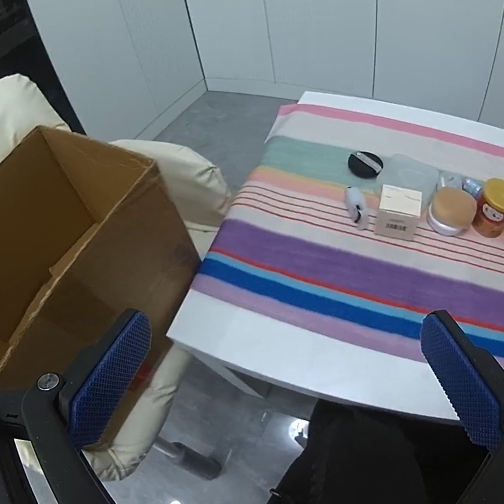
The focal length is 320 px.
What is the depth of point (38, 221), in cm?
39.7
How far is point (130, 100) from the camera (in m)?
1.20
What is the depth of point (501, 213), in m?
0.34
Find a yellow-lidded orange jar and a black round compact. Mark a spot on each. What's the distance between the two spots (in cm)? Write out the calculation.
Yellow-lidded orange jar: pixel (497, 205), depth ~ 34.1 cm
Black round compact: pixel (364, 165), depth ~ 46.8 cm
Difference across the image ~ 16.2 cm
Depth difference = 46.8 - 34.1 = 12.7 cm
Total distance = sqrt(difference across the image**2 + depth difference**2) = sqrt(16.2**2 + 12.7**2) = 20.6 cm
